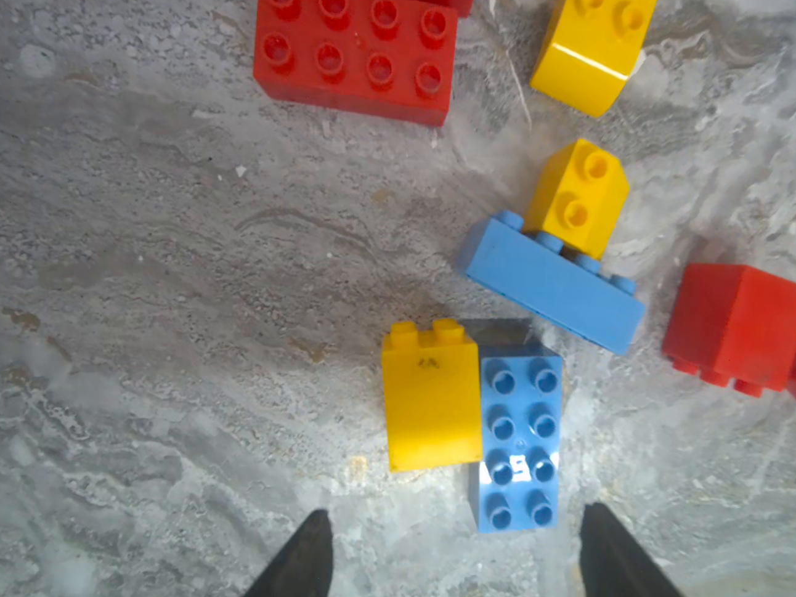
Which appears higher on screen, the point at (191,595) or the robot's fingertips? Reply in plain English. In the picture, the robot's fingertips appear higher than the point at (191,595).
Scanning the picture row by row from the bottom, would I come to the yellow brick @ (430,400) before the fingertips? No.
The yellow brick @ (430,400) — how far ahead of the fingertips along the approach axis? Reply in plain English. The along-axis distance from the fingertips to the yellow brick @ (430,400) works out to 1.9 inches.
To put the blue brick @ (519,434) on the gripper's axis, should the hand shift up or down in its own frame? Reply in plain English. To aim directly at the blue brick @ (519,434), the end effector must shift, in its own frame, down.
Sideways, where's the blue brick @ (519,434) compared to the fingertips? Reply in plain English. The side-to-side move that centers the gripper on the blue brick @ (519,434) is 1.0 inches to the right.
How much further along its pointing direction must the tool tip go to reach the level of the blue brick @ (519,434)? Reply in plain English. The axial distance from the jaws to the blue brick @ (519,434) is 2.3 inches.
